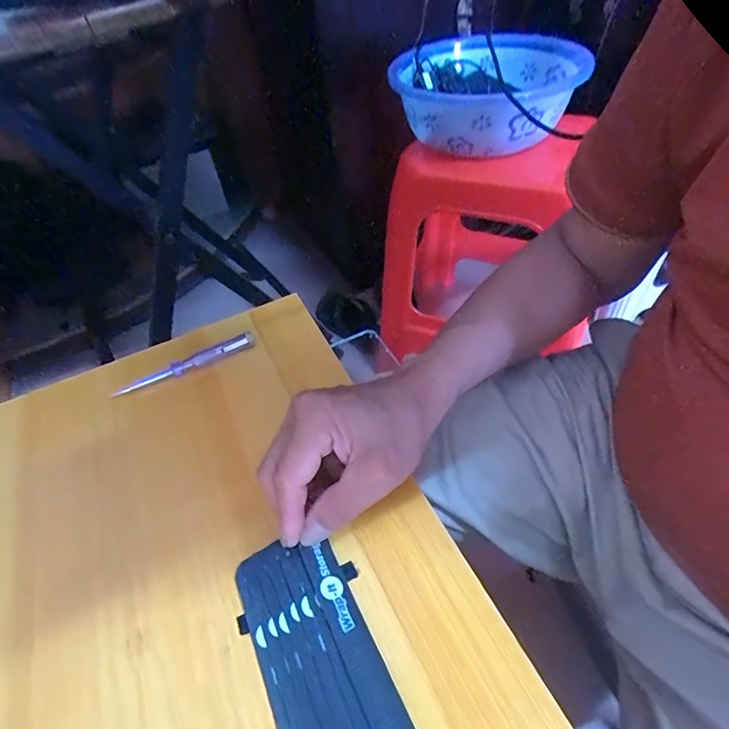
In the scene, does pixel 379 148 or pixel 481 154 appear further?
pixel 379 148

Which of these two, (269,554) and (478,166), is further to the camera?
(478,166)

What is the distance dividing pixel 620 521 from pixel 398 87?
70.3 centimetres

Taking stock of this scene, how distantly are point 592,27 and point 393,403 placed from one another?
51.33 inches

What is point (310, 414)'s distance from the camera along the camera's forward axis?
258mm

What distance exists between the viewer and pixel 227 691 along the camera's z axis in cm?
23.7

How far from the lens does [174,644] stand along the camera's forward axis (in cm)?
25.6

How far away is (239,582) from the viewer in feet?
0.885

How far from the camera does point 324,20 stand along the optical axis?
2.269 feet

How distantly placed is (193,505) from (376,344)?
0.685 meters

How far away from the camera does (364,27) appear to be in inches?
30.95

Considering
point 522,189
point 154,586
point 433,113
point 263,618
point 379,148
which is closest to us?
point 263,618

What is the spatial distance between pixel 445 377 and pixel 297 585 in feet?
0.520

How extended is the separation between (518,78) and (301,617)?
35.95 inches

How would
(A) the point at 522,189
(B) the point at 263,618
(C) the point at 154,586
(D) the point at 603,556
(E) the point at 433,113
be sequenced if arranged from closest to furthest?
(B) the point at 263,618 → (C) the point at 154,586 → (D) the point at 603,556 → (E) the point at 433,113 → (A) the point at 522,189

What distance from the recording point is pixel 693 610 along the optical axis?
0.309 m

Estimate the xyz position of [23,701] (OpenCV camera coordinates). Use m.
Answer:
(-0.182, 0.180, 0.241)

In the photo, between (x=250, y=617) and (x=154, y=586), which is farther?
(x=154, y=586)

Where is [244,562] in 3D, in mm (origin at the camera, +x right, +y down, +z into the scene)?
(-74, 122, 277)

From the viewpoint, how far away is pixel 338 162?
0.937m

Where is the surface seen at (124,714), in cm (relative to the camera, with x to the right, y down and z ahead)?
(-12.5, 18.2, 23.6)

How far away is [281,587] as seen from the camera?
26.4 centimetres

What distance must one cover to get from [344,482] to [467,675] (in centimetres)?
11.8
